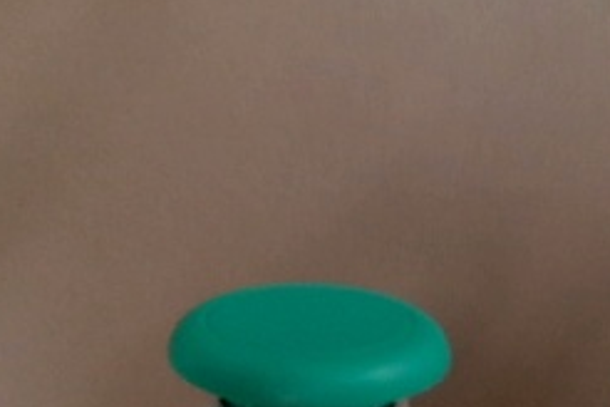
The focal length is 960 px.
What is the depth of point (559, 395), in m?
0.374
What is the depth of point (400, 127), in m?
0.356
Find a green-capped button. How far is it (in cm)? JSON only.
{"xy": [306, 358], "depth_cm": 13.0}
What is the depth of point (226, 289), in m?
0.377
